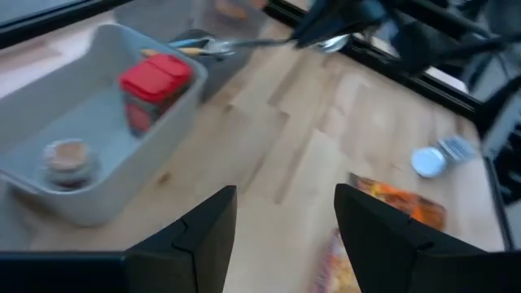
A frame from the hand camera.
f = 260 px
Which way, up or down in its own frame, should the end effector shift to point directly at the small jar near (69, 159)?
Down

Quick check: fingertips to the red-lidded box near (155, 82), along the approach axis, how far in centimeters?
About 16.7 centimeters

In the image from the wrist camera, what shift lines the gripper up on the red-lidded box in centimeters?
Left 11.6 centimeters and up 2.9 centimeters

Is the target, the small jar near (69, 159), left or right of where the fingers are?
Left

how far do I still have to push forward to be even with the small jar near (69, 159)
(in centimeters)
About 9.5 centimeters

